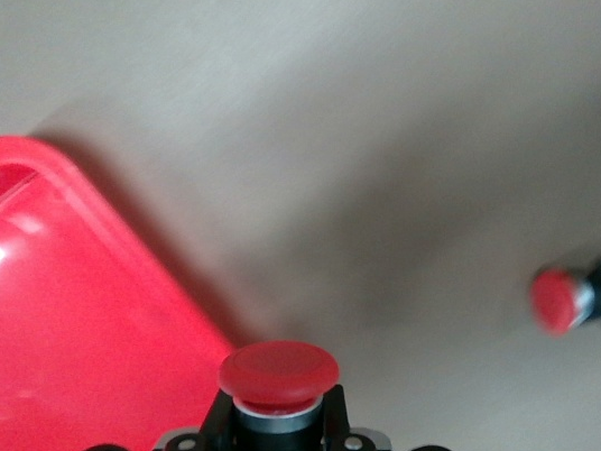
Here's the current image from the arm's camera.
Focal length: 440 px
Of the red button near (280, 374) and the surface at (556, 433), the one with the larger depth is the surface at (556, 433).
The camera sees the surface at (413, 295) at a depth of 11.1 inches.
The surface at (25, 71) lies at roughly 9.5 inches from the camera.
The distance from the camera to the surface at (529, 199) is 10.2 inches.
